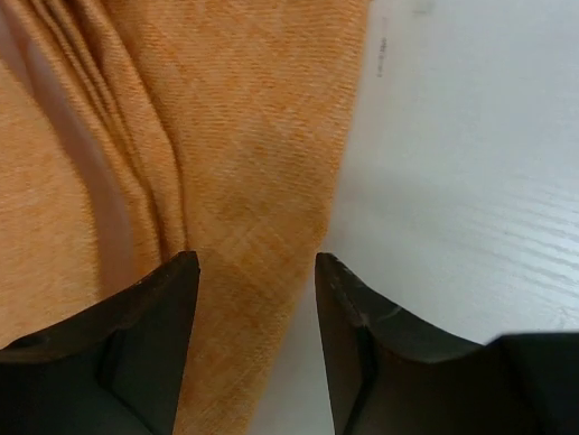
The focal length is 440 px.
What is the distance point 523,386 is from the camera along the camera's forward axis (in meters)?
0.04

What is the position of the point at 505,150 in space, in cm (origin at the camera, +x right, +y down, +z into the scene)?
(7.3, -2.2, 14.8)

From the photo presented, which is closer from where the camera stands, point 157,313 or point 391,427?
point 391,427

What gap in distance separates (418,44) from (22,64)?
0.504ft

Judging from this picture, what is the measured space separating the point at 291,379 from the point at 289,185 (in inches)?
3.17

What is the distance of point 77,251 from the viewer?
0.491 feet

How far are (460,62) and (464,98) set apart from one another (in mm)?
14

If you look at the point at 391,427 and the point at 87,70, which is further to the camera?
the point at 87,70

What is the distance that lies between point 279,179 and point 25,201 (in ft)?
0.36

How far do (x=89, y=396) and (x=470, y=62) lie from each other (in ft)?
0.51

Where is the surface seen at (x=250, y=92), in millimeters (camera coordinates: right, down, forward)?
(-15, -48, 166)

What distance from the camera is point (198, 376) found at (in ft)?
0.56

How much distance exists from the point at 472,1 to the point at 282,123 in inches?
3.24

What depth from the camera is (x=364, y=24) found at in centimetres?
15.1

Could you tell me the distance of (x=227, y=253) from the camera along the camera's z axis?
168 mm

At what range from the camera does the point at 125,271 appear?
16.1cm

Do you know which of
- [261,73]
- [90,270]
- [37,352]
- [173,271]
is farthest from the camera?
[261,73]

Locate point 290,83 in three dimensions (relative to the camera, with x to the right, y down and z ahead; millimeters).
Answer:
(0, -48, 158)

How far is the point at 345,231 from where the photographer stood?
0.17 meters

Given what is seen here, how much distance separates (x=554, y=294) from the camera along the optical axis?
0.14m

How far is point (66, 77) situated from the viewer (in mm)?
164

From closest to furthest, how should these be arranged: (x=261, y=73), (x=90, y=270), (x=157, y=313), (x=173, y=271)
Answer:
(x=157, y=313) < (x=173, y=271) < (x=90, y=270) < (x=261, y=73)

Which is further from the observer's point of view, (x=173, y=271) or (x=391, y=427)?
(x=173, y=271)
